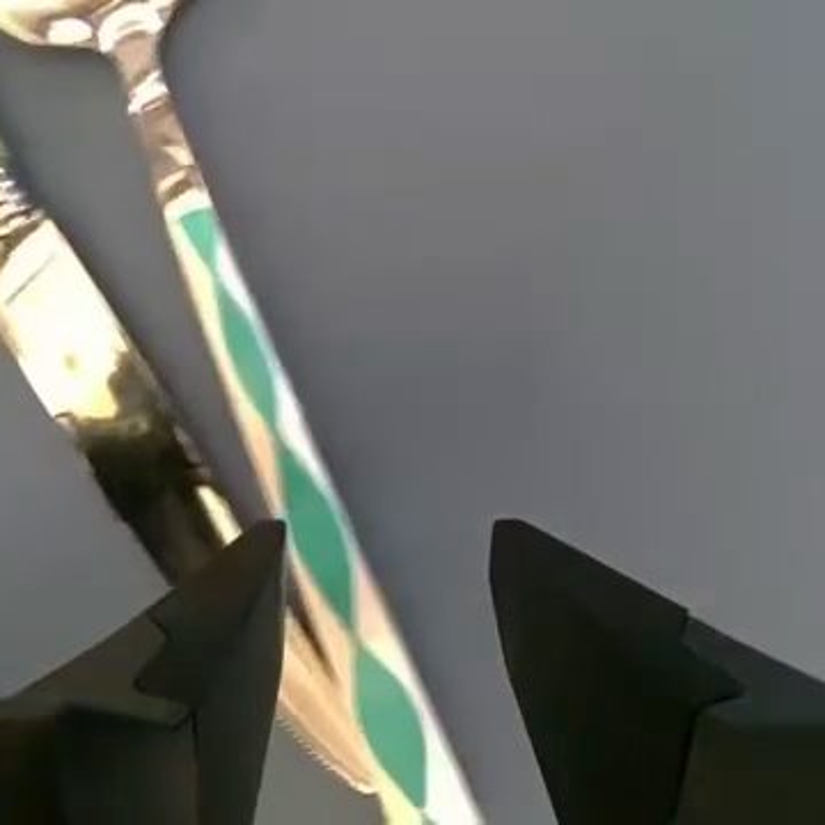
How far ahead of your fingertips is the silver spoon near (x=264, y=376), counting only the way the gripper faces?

1.3 centimeters

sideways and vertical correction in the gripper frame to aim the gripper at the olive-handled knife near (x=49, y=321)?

5.2 centimeters left and 3.0 centimeters up

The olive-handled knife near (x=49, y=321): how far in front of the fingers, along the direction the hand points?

1.7 centimeters

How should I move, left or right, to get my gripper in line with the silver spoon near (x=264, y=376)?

left

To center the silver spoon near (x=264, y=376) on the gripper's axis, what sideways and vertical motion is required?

1.8 centimeters left and 2.2 centimeters up

